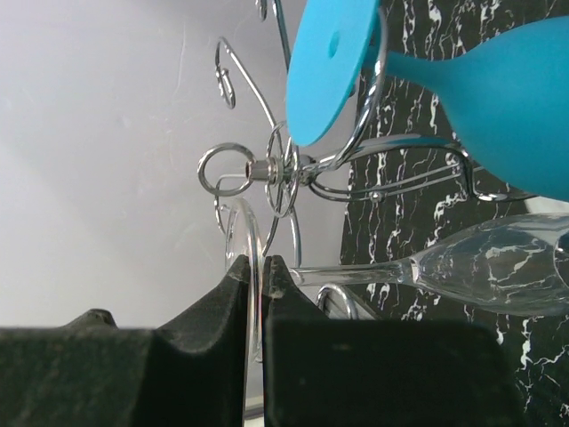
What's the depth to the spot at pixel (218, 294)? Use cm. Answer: 10.0
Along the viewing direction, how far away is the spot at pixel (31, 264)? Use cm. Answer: 62.7
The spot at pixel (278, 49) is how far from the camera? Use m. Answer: 0.670
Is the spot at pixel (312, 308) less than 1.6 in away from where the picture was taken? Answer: nope
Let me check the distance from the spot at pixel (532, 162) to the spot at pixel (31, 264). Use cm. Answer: 70.9
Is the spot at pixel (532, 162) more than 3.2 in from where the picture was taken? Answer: yep
